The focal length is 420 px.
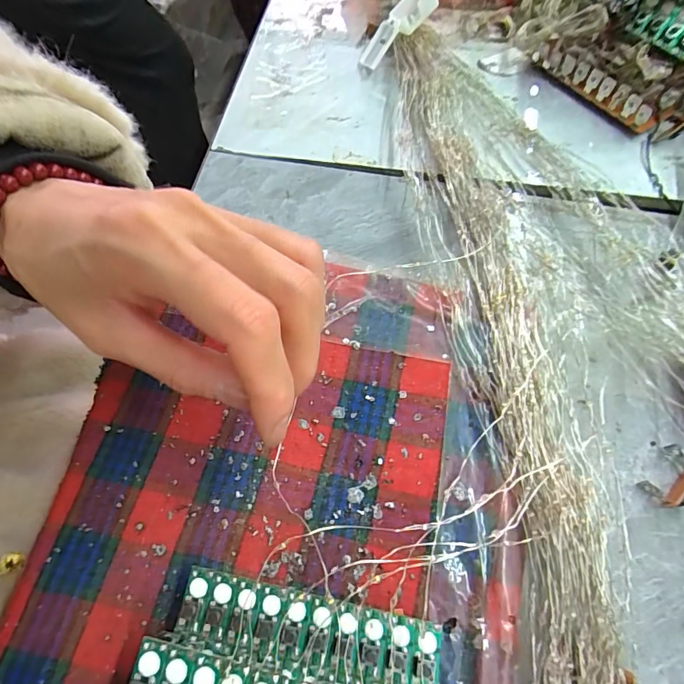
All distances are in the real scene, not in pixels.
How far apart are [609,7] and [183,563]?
0.371m

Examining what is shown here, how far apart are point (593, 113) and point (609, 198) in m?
0.066

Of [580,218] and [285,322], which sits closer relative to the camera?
[285,322]

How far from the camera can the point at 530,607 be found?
0.519 feet

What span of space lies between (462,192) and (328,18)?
20.5 cm

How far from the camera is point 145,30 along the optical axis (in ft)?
2.438

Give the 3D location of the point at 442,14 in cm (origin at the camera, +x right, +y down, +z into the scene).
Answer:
(7.1, -23.5, 34.1)

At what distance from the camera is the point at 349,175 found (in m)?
0.272

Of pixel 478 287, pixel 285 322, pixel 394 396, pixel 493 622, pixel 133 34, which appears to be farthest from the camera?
pixel 133 34

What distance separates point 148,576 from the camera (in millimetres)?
160

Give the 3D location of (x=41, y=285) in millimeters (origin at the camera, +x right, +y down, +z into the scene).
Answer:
(-102, -18, 137)

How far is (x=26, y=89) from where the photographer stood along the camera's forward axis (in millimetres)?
165

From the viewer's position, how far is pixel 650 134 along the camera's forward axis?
0.281 metres

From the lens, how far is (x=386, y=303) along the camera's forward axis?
0.224m

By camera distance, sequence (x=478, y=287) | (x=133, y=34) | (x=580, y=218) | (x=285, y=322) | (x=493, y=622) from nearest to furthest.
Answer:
1. (x=285, y=322)
2. (x=493, y=622)
3. (x=478, y=287)
4. (x=580, y=218)
5. (x=133, y=34)

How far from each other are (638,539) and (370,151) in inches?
9.62

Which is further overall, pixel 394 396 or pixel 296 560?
pixel 394 396

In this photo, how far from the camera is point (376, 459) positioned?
187 millimetres

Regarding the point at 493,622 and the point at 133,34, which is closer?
the point at 493,622

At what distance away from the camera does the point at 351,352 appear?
0.212m

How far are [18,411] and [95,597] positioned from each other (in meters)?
0.161

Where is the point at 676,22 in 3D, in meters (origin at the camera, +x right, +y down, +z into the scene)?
(0.181, -0.172, 0.267)

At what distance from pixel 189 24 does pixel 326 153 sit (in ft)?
4.728
